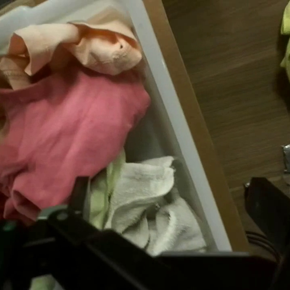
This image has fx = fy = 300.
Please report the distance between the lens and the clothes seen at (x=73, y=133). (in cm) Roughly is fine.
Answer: Approx. 28 centimetres.
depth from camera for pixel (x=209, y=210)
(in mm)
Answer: Approx. 310 millimetres.
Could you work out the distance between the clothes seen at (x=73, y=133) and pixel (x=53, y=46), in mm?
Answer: Approx. 82 millimetres.
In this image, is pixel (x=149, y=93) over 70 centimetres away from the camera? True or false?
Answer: False.
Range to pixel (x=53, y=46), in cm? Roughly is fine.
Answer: Approx. 24 centimetres.
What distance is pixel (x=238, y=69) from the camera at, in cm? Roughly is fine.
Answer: Approx. 60 centimetres.
